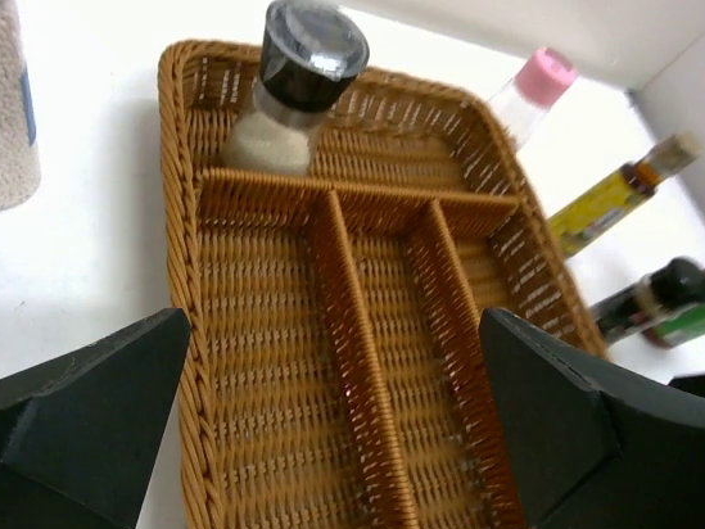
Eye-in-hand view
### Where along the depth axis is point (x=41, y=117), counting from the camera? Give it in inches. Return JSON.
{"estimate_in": 13.4}

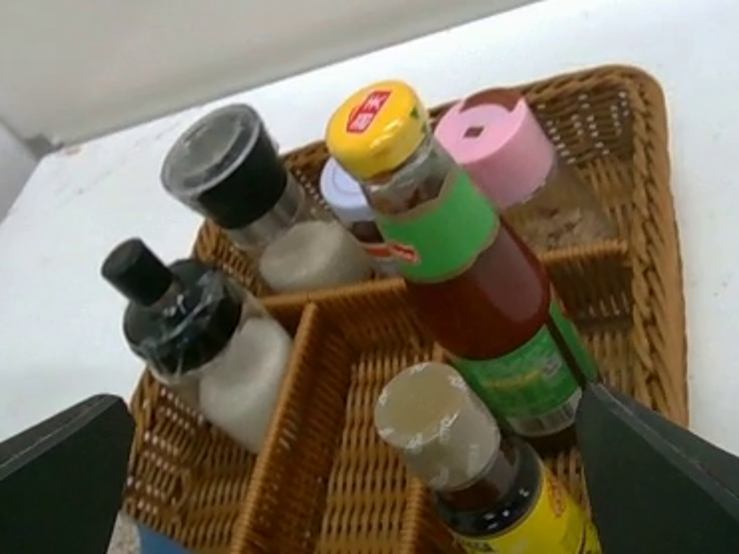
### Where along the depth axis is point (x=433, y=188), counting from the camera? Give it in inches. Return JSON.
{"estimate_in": 10.2}

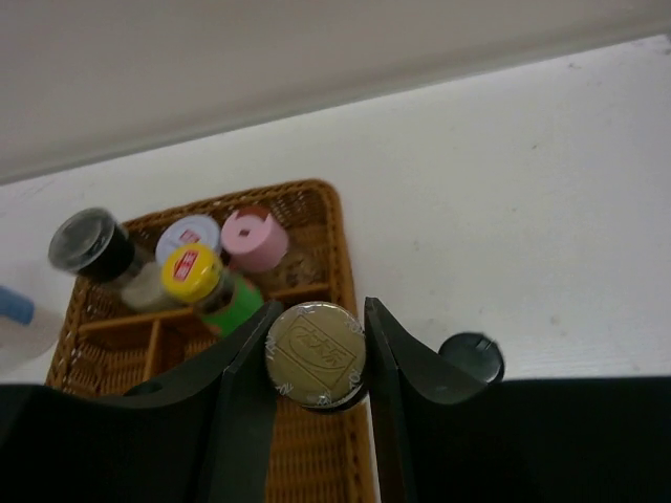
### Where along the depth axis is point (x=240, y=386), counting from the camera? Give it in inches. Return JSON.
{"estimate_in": 3.4}

